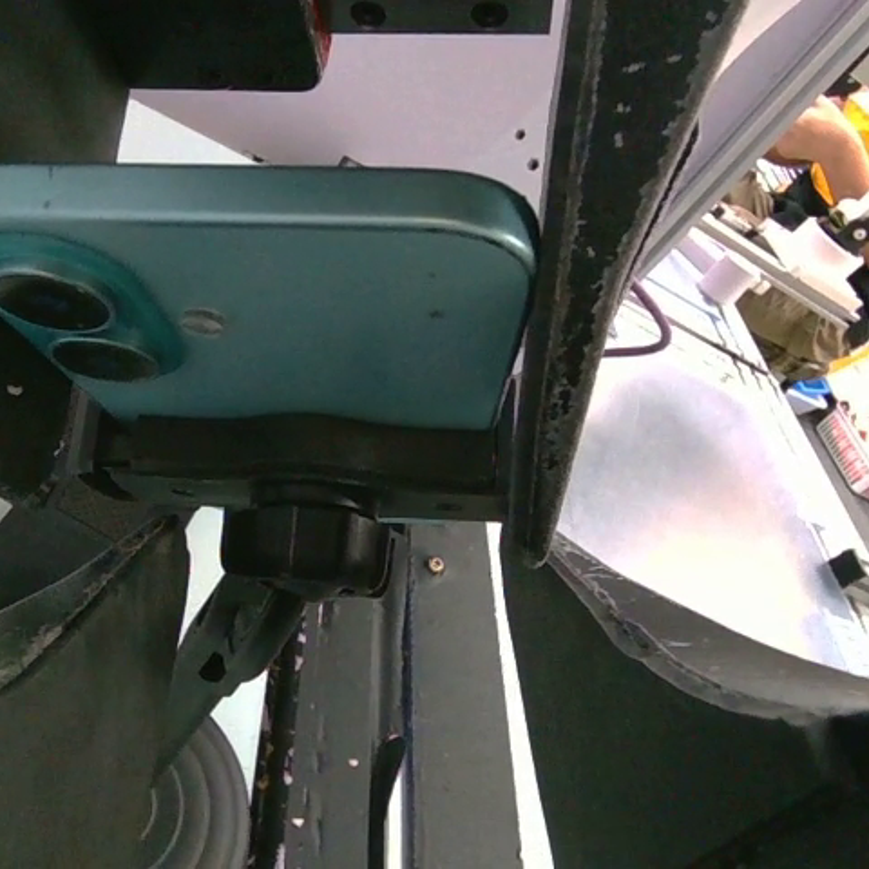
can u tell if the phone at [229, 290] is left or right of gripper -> left
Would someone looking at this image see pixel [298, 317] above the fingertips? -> yes
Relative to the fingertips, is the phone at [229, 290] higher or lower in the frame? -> higher
